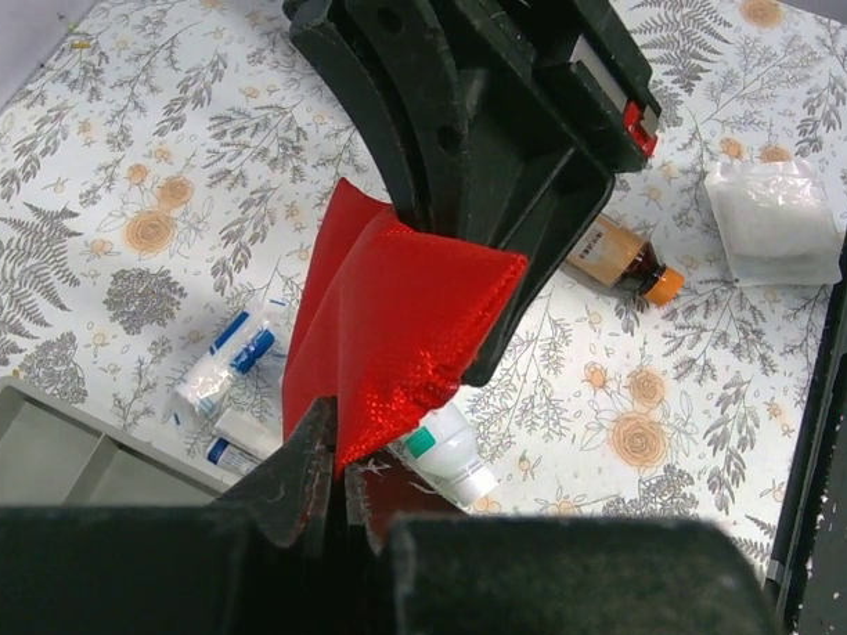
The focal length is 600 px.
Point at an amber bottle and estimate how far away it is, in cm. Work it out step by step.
Pixel: (615, 256)
Endpoints: (613, 290), (644, 240)
Size in the image = sqrt((644 - 613)^2 + (290 - 240)^2) = 59 px
Actual size: about 4.4 cm
Distance = focal length * actual size / size in the image = 600 * 4.4 / 59 = 44.7 cm
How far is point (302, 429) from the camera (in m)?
0.119
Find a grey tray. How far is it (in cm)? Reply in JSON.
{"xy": [32, 455], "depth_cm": 42.2}
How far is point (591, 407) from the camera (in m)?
0.445
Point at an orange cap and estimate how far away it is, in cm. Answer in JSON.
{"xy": [665, 289], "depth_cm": 44.5}
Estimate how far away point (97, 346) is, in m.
0.452
